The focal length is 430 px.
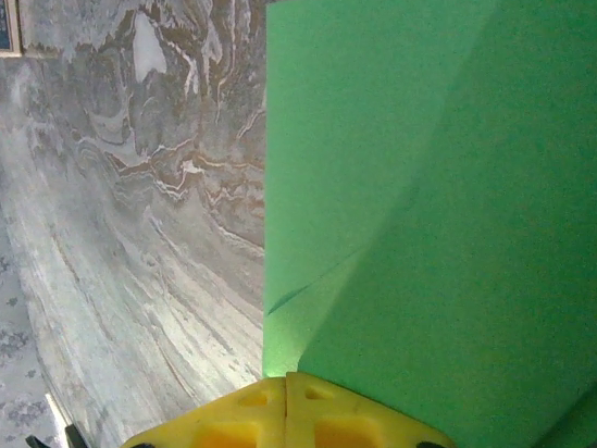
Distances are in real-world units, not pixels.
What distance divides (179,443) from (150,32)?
0.103 m

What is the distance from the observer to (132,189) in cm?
15.1

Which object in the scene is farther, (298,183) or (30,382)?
(30,382)

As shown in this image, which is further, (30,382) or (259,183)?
(30,382)

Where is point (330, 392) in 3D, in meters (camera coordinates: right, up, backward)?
(0.006, -0.032, -0.081)

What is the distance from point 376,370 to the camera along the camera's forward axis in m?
0.075

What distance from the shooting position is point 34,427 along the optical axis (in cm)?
62.2

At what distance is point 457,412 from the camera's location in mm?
65

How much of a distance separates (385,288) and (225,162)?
0.163 feet

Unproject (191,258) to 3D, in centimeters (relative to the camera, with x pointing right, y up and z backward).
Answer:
(-3.2, -1.0, -12.5)

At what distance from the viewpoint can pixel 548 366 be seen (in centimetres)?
5.3

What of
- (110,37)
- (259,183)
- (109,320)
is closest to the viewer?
(259,183)

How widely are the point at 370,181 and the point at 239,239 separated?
0.143 ft

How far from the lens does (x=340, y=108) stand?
0.228ft

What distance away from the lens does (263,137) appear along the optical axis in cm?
8.7

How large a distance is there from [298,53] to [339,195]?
25mm

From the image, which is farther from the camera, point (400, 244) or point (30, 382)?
point (30, 382)

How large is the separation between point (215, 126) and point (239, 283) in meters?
0.039

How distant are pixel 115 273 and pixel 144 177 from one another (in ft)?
0.235

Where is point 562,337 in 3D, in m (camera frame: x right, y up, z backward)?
(0.032, -0.014, -0.052)

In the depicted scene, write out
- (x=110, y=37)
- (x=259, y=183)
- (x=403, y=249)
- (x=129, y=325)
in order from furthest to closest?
1. (x=129, y=325)
2. (x=110, y=37)
3. (x=259, y=183)
4. (x=403, y=249)

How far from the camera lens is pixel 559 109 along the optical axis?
4.8 cm

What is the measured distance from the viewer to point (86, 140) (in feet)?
0.598
